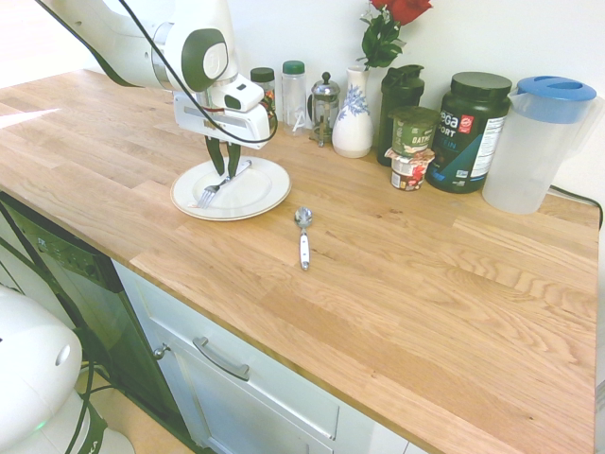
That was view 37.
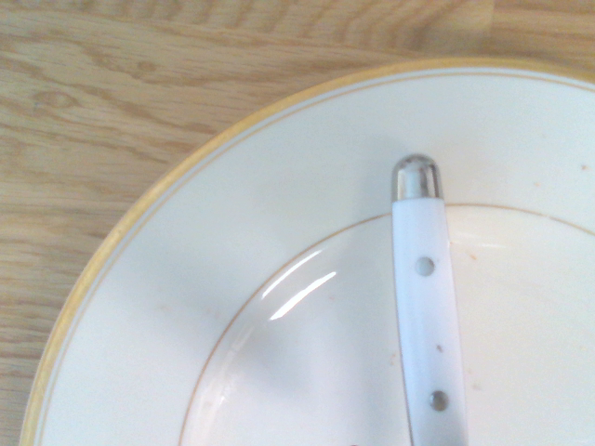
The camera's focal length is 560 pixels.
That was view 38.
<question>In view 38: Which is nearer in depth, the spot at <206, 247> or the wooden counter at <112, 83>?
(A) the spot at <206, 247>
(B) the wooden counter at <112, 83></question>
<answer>A</answer>
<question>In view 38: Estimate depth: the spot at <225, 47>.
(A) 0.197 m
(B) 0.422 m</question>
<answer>A</answer>
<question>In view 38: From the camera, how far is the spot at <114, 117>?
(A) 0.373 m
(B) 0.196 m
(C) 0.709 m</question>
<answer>B</answer>
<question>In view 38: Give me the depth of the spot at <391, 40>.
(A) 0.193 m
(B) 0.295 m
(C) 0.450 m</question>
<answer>A</answer>
